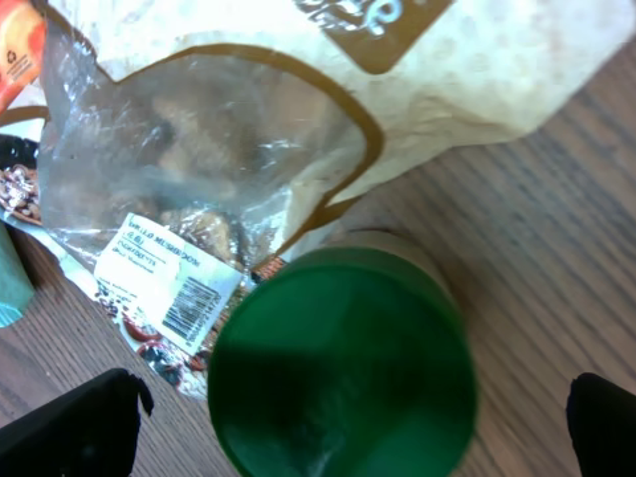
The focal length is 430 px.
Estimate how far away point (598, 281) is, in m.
0.174
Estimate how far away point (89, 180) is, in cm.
14.9
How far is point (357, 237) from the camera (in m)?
0.173
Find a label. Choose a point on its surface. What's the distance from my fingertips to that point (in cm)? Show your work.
Where the fingertips would meet: pixel (362, 394), depth ≈ 9.5 cm
Label: pixel (174, 282), depth ≈ 16.5 cm
Forward = object depth - fingertip depth = 16.5 - 9.5 = 7.0 cm
Right of the fingertips ≈ -7.2 cm
Down from the fingertips ≈ -1.7 cm
Straight-line distance = √(forward² + right² + down²) = √(7.0² + (-7.2)² + (-1.7)²) = 10.2 cm
